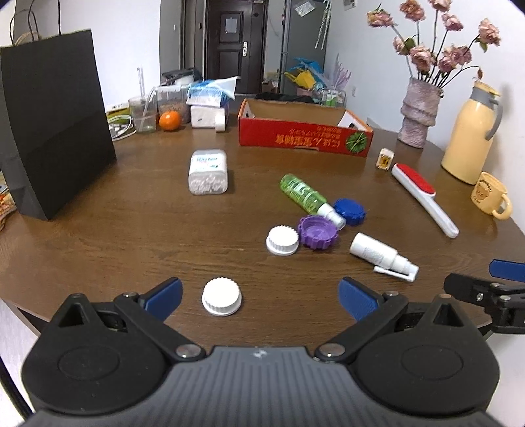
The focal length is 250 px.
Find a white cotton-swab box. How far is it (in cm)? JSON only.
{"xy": [208, 171], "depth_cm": 38.3}
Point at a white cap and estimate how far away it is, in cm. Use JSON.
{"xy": [221, 296], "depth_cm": 23.7}
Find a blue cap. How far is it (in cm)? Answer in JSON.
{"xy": [349, 211], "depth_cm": 36.1}
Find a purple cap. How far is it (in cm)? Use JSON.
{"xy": [317, 232], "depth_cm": 33.4}
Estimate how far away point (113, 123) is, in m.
0.680
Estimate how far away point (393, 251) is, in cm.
28.2
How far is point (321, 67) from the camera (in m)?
2.711
